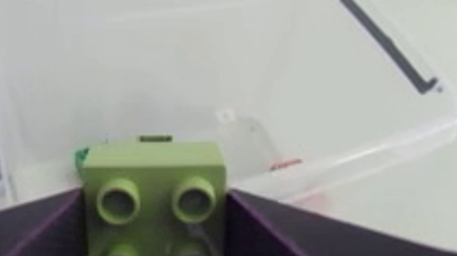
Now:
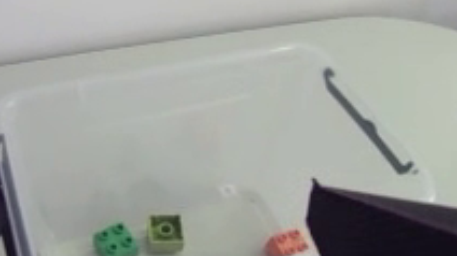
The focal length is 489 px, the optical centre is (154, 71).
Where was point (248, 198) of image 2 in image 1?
[248, 126]
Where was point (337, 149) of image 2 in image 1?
[349, 70]
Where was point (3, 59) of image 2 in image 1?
out of view
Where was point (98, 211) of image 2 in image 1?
[81, 128]
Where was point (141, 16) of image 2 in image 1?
out of view
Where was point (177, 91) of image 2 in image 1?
out of view
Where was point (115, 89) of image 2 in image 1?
out of view
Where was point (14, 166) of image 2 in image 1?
out of view
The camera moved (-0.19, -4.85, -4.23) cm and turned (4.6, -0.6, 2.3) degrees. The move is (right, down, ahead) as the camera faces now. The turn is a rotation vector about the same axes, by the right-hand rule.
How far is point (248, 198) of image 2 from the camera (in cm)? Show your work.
Same point in image 1: (248, 126)
Lens distortion: too large to triangulate
Depth by eye: about 50.3 cm
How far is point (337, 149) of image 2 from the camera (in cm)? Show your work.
Same point in image 1: (349, 70)
Lens distortion: too large to triangulate
Depth by eye: about 39.8 cm
